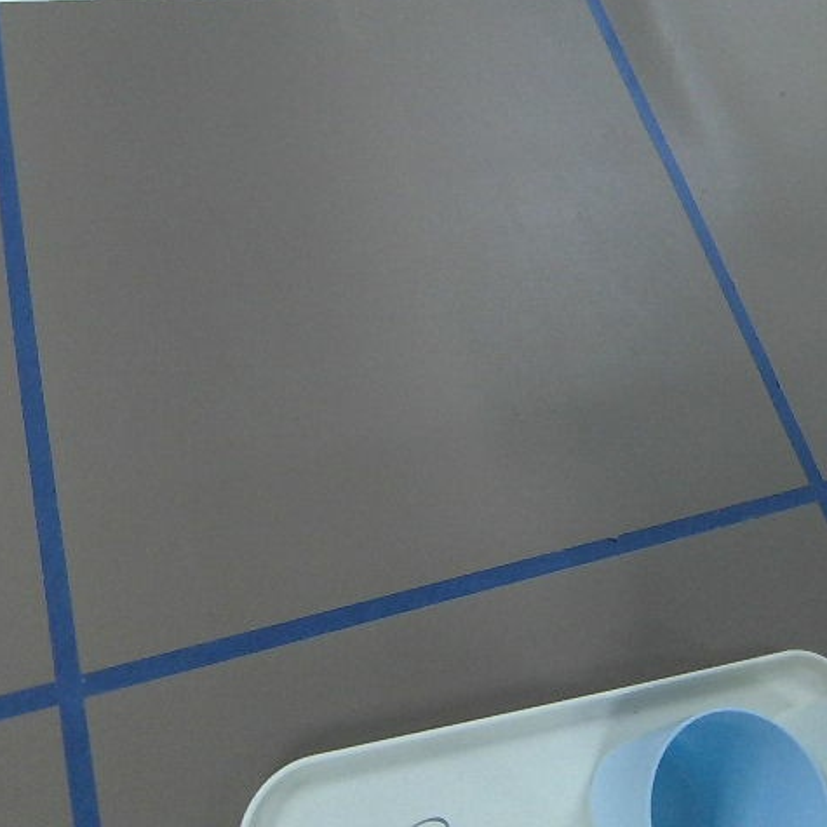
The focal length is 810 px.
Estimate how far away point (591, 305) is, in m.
0.48
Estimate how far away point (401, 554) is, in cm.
39.8
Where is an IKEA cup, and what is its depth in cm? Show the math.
Position in the image: (723, 766)
Opposite edges: (598, 767), (817, 767)
Size in pixels = 817 - 598 = 219 px
True size ≈ 9.1 cm
Distance from the camera = focal length · true size / size in pixels = 810 · 9.1 / 219 = 33.7 cm
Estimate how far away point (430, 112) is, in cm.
51.3
